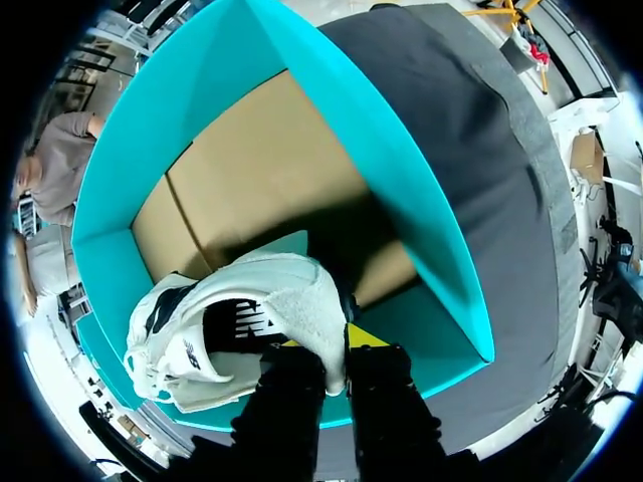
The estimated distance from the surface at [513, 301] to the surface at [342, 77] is 33 centimeters.
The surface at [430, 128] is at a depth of 18 centimeters.
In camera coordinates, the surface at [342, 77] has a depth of 7 centimeters.
